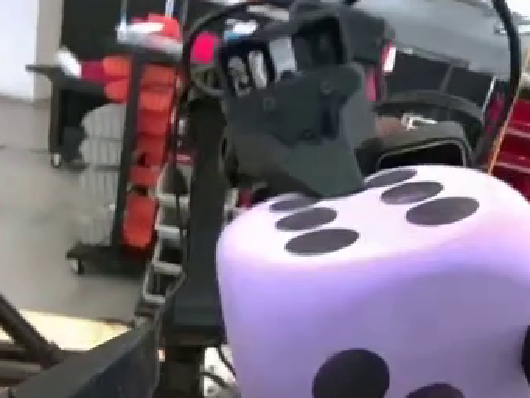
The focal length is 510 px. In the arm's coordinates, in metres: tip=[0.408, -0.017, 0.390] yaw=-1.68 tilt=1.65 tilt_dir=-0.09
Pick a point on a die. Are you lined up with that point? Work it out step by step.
Die: at (390, 282)
Where the gripper would land if it went straight down: (340, 345)
Gap right in the picture ≈ 0.006 m
Gap up in the picture ≈ 0.000 m
Picture right, in the arm's axes = (cos(yaw), sin(yaw)) = (cos(-1.68), sin(-1.68)) = (-0.109, -0.994)
Picture up, in the arm's axes = (-sin(yaw), cos(yaw)) = (0.994, -0.109)
Move = gap right × picture right + gap up × picture up = 0.006 × (-0.109, -0.994) + 0.000 × (0.994, -0.109) = (-0.001, -0.006) m
Target = tip + move = (0.408, -0.017) + (-0.001, -0.006) = (0.407, -0.023) m
Length of the move = √((-0.001)² + (-0.006)²) = 0.006 m
Lined up (within 0.02 m)? 0.006 < 0.02, so yes
